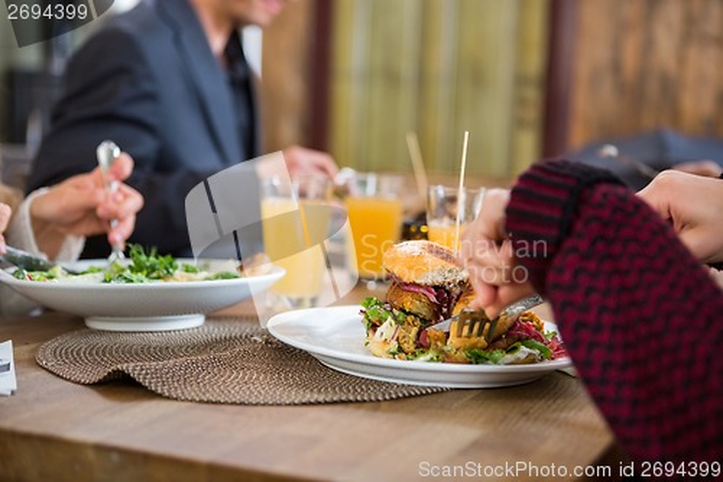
Prompt: Need the bigger of the glass of orange juice at [297, 235] and the woven placemat at [213, 366].
Response: The woven placemat.

Prompt: From end to end, how long is the burger at [437, 301]?
Response: 18 centimeters.

Prompt: I'd like the distance from the camera to the woven placemat at [213, 366].
Response: 126 centimeters.

Prompt: how wide would u say the glass of orange juice at [297, 235] is
Response: 7 centimeters.

Prompt: What distance separates the burger at [437, 301] from the camera?
Response: 129 centimeters.

Prompt: Which one is closer up, the white plate at [357, 358] or the glass of orange juice at [297, 235]?
Response: The white plate.

